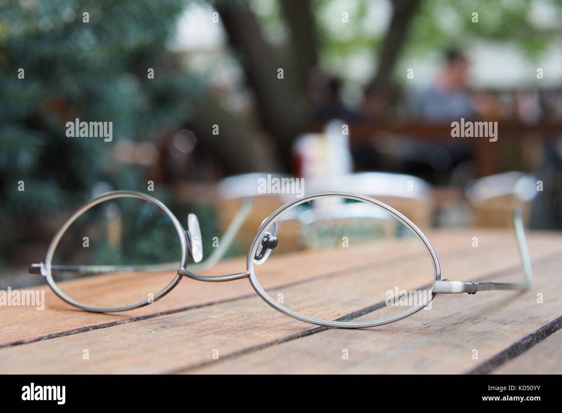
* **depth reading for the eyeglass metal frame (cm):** 22.0
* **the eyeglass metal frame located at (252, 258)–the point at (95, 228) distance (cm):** 5.8
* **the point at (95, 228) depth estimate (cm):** 25.4
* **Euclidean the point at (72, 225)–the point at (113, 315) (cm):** 3.5
